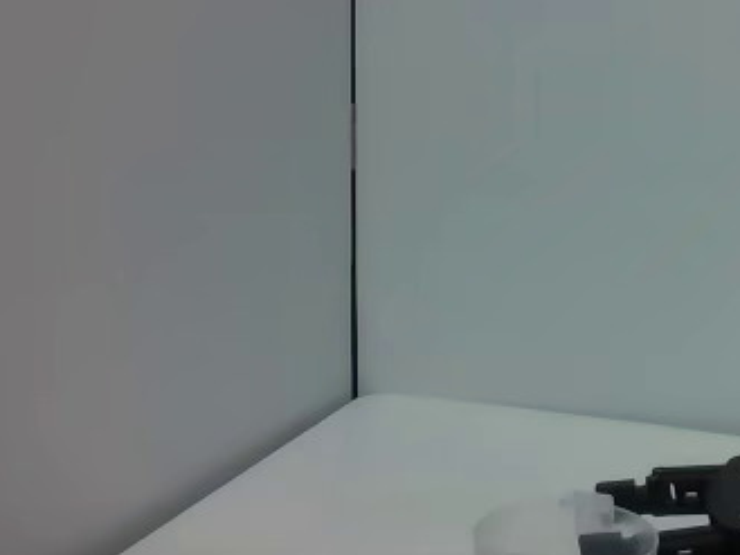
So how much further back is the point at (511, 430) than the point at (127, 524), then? 15.3 centimeters
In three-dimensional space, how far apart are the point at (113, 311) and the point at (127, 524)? 11.4 centimeters
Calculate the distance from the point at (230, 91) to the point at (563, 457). 29.2 centimeters
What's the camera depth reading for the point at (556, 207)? 86.6 centimeters
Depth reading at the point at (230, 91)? 76.1 centimeters
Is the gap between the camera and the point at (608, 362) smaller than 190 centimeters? yep
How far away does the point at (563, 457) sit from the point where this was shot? 82.0 centimeters
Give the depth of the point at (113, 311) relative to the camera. 68.6 centimeters
